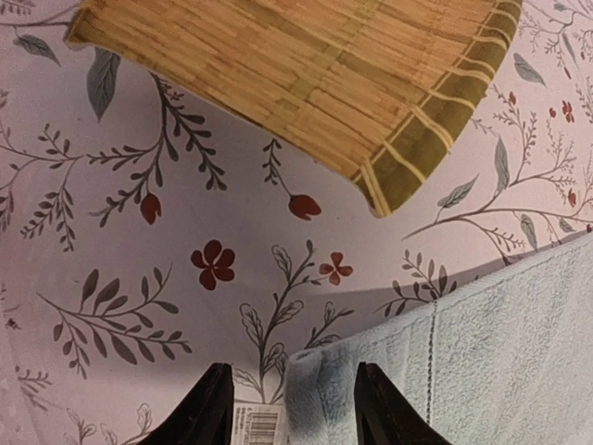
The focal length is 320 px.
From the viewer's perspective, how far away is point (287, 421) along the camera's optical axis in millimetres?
112

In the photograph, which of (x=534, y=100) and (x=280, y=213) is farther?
(x=534, y=100)

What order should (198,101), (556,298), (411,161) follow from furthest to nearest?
(556,298) → (198,101) → (411,161)

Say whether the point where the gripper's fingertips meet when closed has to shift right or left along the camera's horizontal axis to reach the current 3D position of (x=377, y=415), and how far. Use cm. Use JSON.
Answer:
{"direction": "right", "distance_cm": 2.2}

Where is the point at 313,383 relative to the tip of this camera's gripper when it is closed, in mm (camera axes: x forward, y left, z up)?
(20, -8, -13)

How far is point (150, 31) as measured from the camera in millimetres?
84

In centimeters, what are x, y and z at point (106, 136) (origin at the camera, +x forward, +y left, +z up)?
(10.5, 7.3, 3.2)

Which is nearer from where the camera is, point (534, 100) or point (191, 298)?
point (191, 298)

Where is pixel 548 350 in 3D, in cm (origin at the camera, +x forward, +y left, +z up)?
(13.3, -15.1, -7.8)

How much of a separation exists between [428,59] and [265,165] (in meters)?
0.075

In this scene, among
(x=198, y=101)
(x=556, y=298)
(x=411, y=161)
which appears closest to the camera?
(x=411, y=161)

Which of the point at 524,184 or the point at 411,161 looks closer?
the point at 411,161

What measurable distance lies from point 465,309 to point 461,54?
4.27 inches

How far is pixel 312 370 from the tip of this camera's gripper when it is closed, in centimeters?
2.2

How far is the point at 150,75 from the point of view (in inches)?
4.29

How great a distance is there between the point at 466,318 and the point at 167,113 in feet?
0.503

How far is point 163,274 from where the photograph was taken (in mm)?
108

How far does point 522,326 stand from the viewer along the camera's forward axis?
0.427ft

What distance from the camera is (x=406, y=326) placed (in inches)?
4.71

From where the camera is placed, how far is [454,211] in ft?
0.420

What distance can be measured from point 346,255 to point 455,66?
84 mm

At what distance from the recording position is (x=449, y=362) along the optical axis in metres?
0.122

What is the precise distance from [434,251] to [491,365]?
0.235 feet

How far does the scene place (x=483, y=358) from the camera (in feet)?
0.409

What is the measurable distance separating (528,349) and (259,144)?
0.175 m

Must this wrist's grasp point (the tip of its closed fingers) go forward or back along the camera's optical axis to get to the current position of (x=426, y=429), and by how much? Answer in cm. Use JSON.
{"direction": "back", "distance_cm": 3.9}

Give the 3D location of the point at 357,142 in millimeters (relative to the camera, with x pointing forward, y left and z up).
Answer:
(92, -19, 23)
